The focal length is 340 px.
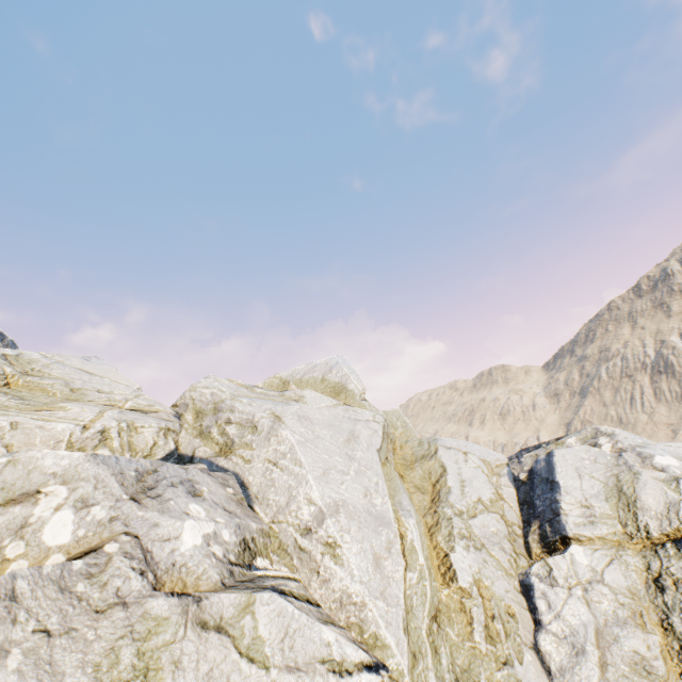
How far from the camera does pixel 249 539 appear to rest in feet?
24.0

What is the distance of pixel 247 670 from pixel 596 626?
279 inches

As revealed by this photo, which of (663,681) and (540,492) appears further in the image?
(540,492)

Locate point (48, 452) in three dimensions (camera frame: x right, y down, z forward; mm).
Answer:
(-5954, 2267, 6941)

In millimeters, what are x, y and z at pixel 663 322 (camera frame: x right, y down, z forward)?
(64931, -3756, 68688)

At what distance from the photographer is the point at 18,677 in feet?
14.6

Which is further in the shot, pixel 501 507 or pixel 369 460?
pixel 501 507

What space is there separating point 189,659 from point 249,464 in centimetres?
428

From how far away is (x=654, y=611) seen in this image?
282 inches

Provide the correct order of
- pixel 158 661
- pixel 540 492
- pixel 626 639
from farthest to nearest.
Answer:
1. pixel 540 492
2. pixel 626 639
3. pixel 158 661

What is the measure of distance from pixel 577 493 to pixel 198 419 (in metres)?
11.5

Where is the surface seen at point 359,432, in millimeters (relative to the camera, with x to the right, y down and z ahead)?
(611, 2983, 11164)

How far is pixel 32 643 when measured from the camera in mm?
4730

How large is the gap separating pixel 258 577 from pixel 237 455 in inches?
138

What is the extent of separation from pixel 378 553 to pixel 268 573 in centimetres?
234

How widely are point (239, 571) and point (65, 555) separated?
2961 millimetres

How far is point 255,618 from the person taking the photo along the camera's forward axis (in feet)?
18.9

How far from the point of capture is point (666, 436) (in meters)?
48.5

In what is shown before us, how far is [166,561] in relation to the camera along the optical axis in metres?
6.16

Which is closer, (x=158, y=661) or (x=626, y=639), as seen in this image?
(x=158, y=661)

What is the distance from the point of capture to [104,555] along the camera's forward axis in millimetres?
5848

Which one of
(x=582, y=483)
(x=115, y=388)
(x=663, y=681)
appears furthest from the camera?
(x=115, y=388)

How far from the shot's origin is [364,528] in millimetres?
7797
